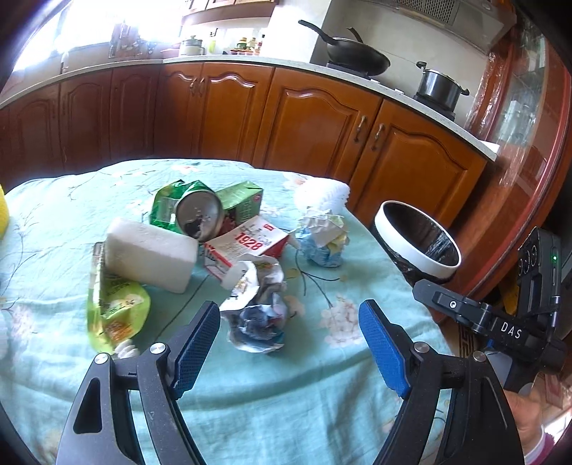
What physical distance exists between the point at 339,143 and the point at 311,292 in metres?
0.71

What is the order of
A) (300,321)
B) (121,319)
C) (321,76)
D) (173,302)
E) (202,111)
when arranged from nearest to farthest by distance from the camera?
(121,319), (173,302), (300,321), (321,76), (202,111)

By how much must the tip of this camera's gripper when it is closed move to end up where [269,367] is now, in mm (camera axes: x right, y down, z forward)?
(-16, 64, 28)

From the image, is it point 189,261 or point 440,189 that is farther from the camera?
point 440,189

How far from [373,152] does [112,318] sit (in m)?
0.86

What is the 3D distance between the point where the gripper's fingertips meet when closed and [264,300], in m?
0.04

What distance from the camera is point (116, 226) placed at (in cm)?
13.8

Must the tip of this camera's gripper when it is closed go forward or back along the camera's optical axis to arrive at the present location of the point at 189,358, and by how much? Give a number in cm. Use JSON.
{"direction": "back", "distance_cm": 5.8}

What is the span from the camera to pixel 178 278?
171mm

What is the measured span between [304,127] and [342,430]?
0.91 meters

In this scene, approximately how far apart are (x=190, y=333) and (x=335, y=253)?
0.657 ft

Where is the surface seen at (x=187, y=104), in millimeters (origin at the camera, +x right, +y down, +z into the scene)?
(-570, -786, 957)

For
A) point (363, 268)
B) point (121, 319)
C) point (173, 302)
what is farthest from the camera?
point (363, 268)

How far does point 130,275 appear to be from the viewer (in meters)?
0.16

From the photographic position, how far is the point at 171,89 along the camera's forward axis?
942mm

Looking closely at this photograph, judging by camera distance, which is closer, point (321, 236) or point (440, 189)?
point (321, 236)

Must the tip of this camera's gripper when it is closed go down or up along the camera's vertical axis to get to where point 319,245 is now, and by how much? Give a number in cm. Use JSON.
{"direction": "up", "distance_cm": 3.4}

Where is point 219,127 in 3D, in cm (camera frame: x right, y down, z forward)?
(-35.3, -59.4, 96.0)

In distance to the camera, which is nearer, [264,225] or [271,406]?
[271,406]

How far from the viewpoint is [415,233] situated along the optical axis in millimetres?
475

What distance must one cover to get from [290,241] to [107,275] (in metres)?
0.20

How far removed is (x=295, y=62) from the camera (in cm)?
64.5

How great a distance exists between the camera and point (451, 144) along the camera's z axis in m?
0.57

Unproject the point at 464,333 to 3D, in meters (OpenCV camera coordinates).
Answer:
(0.977, 0.492, 0.872)

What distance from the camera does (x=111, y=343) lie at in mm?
114

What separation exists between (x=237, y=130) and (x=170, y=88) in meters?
0.62

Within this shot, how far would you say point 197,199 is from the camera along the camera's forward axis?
19.3cm
